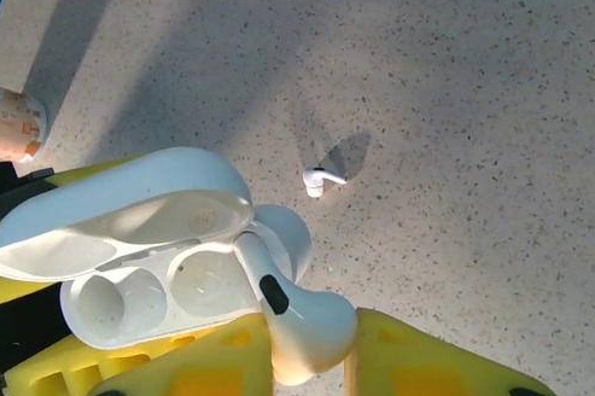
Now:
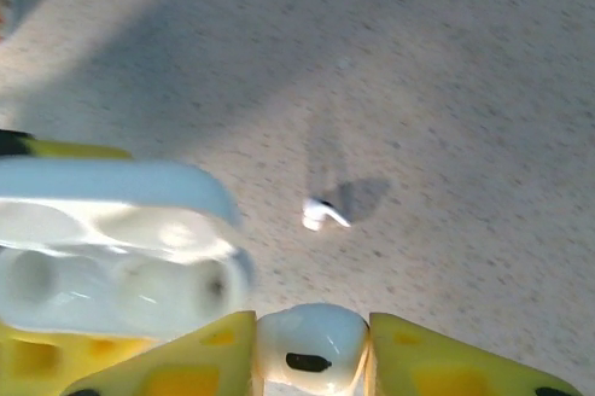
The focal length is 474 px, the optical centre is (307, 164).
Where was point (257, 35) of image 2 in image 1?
[227, 58]
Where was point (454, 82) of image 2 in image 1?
[395, 27]
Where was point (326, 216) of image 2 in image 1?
[324, 180]
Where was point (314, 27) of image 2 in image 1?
[268, 32]
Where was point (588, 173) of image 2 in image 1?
[538, 53]
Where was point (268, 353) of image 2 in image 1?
moved
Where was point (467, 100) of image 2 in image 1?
[411, 37]
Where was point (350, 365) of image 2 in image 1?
moved
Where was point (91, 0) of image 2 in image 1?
[96, 86]
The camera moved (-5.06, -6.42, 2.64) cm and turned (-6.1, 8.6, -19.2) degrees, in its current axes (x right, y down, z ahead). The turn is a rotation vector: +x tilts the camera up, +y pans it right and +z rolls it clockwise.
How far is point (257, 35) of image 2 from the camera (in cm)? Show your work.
Match in image 1: (227, 58)
Lens distortion: small
Corrected for the turn = (227, 58) rotated by (6.1, -8.6, 19.2) degrees = (200, -34)
Disparity in y = -34 - 35 = -69 px
Pixels from centre = -34 - 164 = -198 px
Depth = (focal length * move down - pixels from centre * move ahead) / disparity = (474 * (-6.42) - (-198) * 2.64) / (-69) = (-3043.08 - (-522.72)) / (-69) = -2520.36 / (-69) = 36.5 cm
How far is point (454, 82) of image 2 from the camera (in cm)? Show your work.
Match in image 1: (395, 27)
Lens distortion: small
Corrected for the turn = (395, 27) rotated by (6.1, -8.6, 19.2) degrees = (375, 1)
Disparity in y = 1 - 82 = -81 px
Pixels from centre = 1 - 164 = -163 px
Depth = (focal length * move down - pixels from centre * move ahead) / disparity = (474 * (-6.42) - (-163) * 2.64) / (-81) = (-3043.08 - (-430.32)) / (-81) = -2612.76 / (-81) = 32.3 cm
